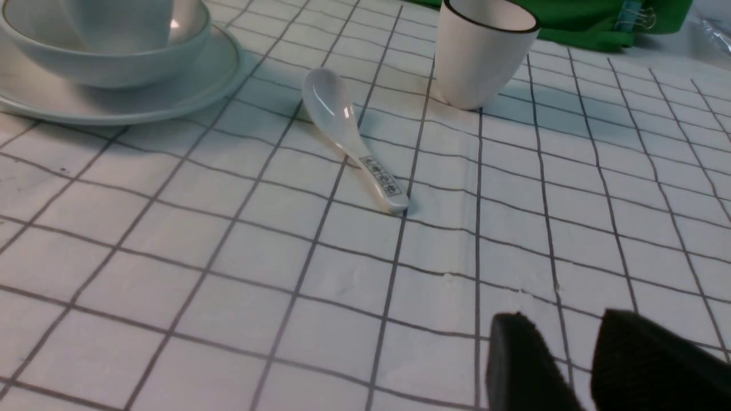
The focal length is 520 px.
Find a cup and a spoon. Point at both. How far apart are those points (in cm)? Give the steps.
Cup: at (488, 29), depth ≈ 37.9 cm
Spoon: at (326, 99), depth ≈ 38.3 cm
Difference in the image plane ≈ 12.9 cm
Depth difference = 38.3 − 37.9 = 0.4 cm
Total distance = √(difference in the image plane² + depth difference²) = √(12.9² + 0.4²) = 12.9 cm
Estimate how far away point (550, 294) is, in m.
0.309
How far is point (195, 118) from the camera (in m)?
0.369
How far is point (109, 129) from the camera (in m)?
0.342
